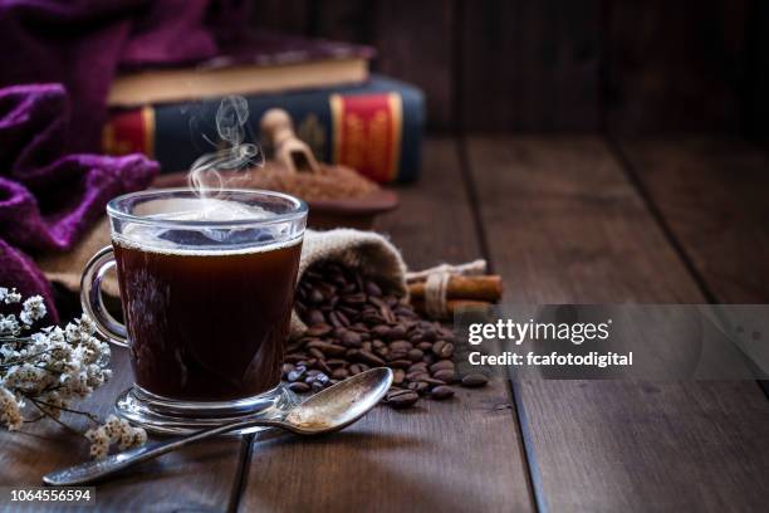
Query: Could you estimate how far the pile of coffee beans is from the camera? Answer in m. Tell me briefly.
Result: About 0.812 metres.
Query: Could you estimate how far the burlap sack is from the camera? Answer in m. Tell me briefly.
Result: About 0.837 metres.
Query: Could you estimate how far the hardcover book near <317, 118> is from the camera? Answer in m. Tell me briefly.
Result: About 1.167 metres.
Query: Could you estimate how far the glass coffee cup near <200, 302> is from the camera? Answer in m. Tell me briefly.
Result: About 0.714 metres.
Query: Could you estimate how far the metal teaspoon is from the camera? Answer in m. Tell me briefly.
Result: About 0.721 metres.
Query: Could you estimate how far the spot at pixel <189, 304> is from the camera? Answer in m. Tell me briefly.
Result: About 0.715 metres.
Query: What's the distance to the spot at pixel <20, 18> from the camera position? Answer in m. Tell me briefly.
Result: Approximately 1.026 metres.
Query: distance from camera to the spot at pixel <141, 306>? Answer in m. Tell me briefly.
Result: It's roughly 0.727 metres from the lens.
